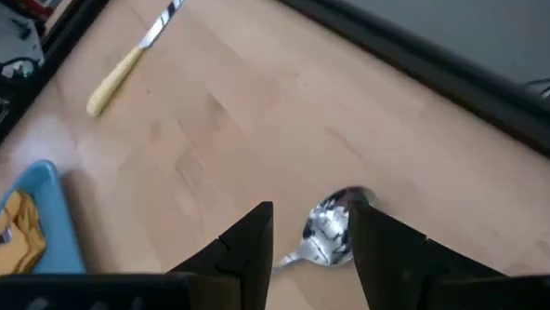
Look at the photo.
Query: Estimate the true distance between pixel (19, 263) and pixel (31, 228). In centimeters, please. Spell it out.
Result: four centimetres
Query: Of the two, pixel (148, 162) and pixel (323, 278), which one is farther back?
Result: pixel (148, 162)
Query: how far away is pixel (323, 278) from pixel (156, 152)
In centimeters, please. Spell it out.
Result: twenty-three centimetres
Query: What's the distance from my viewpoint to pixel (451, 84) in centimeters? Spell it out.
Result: eighteen centimetres
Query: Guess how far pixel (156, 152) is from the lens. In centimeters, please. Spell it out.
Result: thirty-three centimetres
